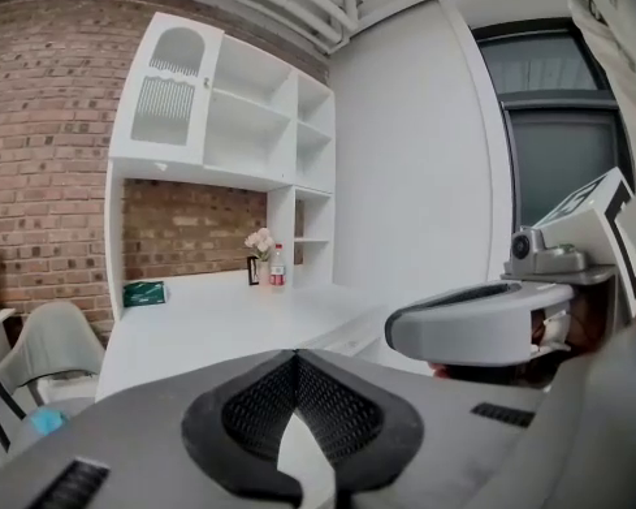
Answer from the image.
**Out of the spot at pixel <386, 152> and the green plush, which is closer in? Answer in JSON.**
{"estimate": null}

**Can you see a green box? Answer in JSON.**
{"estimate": true}

